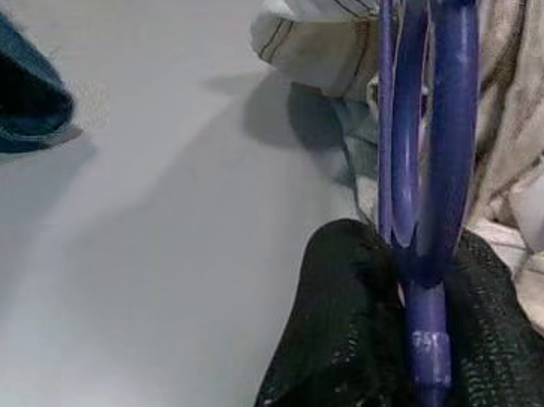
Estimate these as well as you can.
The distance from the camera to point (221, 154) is 336 mm.
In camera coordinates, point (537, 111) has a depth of 220 mm.
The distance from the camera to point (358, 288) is 70 mm.
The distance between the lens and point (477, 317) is 67 mm.
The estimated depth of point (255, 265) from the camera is 253 mm.
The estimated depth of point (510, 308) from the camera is 68 mm.
